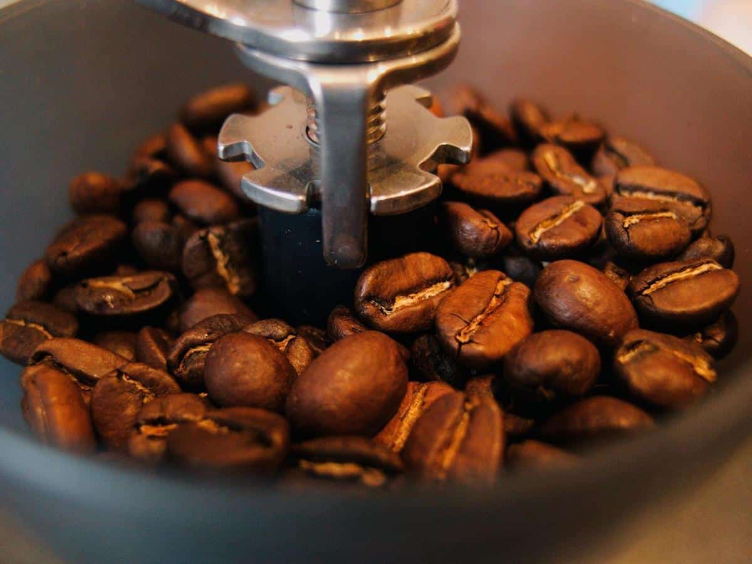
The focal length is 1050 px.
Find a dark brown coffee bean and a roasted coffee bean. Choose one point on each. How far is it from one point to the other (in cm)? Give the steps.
Dark brown coffee bean: at (349, 387), depth ~ 9.3 cm
Roasted coffee bean: at (230, 440), depth ~ 8.6 cm
Gap across the image ~ 1.0 cm
Depth gap = 9.3 - 8.6 = 0.7 cm
Straight-line distance = sqrt(gap across the image**2 + depth gap**2) = sqrt(1.0**2 + 0.7**2) = 1.2 cm
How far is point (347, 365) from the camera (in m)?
0.095
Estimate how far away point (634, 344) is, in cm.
9.8
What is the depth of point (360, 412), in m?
0.094
